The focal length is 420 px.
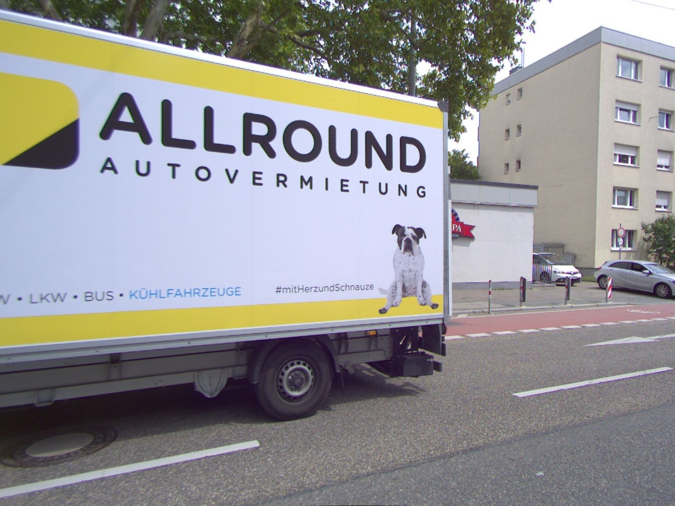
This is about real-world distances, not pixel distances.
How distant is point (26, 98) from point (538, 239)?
32600 mm

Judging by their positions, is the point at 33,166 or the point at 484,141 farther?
the point at 484,141

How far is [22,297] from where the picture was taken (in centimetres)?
305

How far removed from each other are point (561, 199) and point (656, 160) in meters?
7.38

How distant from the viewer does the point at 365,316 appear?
3.99 m

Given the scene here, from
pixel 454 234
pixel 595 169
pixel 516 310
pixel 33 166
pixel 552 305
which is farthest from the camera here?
pixel 595 169

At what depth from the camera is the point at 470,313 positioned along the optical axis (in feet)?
14.8

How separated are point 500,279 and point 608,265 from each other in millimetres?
5866

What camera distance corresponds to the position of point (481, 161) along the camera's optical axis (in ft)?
15.2

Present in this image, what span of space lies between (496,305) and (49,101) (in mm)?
11947

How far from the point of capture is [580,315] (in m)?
10.5

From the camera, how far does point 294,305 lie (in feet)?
12.2

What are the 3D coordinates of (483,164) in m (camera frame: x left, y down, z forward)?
(-1.64, -0.96, 4.59)

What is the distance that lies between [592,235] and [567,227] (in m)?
2.04

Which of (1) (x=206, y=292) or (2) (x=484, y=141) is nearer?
(1) (x=206, y=292)

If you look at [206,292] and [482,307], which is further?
[482,307]

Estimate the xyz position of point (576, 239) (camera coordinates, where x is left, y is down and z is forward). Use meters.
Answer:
(-16.30, -0.87, 27.42)

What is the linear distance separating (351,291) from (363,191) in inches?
37.0

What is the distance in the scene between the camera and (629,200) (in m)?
27.8

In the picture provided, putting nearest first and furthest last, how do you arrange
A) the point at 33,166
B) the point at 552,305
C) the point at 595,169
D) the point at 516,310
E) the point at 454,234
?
the point at 33,166
the point at 454,234
the point at 516,310
the point at 552,305
the point at 595,169

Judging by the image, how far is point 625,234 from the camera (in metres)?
28.1

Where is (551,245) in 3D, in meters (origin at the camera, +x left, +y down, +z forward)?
(-15.47, -0.53, 29.26)

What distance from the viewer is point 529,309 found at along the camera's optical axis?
38.7 ft
